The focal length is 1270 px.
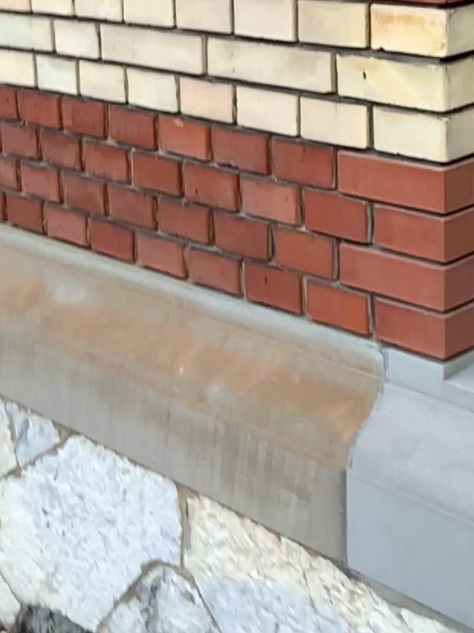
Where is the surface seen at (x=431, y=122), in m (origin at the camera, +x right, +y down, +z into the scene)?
(0.26, -0.26, 1.73)

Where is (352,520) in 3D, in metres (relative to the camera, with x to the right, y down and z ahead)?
(0.16, 0.28, 1.86)

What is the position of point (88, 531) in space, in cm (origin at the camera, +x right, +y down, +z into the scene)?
(-28, 40, 242)

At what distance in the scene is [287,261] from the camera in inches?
77.6

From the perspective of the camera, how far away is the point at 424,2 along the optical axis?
1.67m

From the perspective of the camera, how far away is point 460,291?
1839 millimetres

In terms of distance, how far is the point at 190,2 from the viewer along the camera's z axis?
195 centimetres

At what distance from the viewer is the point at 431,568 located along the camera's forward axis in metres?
1.79

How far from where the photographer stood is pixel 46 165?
236 cm

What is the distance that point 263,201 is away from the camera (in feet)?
6.45

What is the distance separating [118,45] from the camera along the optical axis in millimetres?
2104

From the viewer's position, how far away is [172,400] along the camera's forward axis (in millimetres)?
2116
